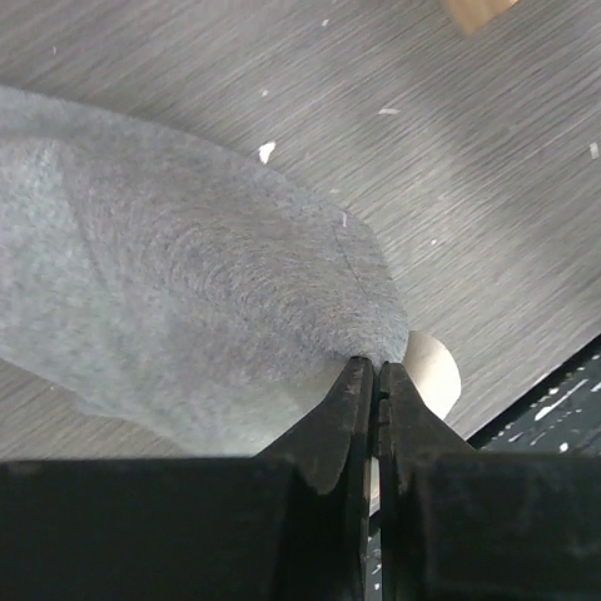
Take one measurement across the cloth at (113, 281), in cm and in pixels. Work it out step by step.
Real span ≈ 12.5 cm
Endpoints: (72, 390), (171, 130)
Apparent span = √((171 - 72)² + (390 - 130)²) = 278 px
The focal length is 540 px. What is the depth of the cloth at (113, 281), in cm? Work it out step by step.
Distance = focal length × real span / apparent span = 540 × 12.5 / 278 = 24.3 cm
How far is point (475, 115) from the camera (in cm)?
28.4
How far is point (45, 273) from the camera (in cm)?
22.5
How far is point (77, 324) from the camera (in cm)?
23.2
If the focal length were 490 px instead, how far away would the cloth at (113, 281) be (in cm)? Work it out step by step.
Distance = focal length × real span / apparent span = 490 × 12.5 / 278 = 22.0 cm
